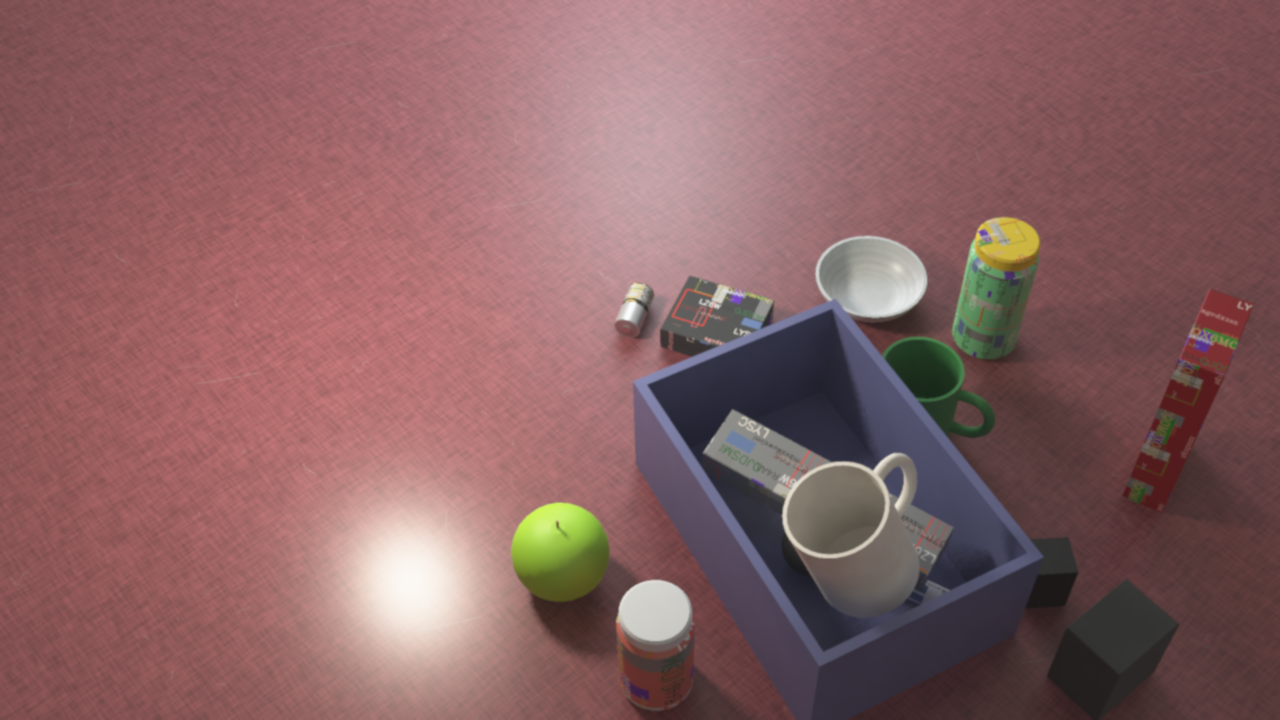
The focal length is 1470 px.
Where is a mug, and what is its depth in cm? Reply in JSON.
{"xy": [847, 521], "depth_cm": 116.5}
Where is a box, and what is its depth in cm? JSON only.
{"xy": [1111, 649], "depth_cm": 111.8}
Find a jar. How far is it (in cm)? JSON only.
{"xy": [656, 645], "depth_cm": 109.6}
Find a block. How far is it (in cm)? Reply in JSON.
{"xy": [1053, 573], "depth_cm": 119.1}
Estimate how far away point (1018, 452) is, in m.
1.335
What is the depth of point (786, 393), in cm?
135.3
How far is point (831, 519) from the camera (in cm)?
115.5
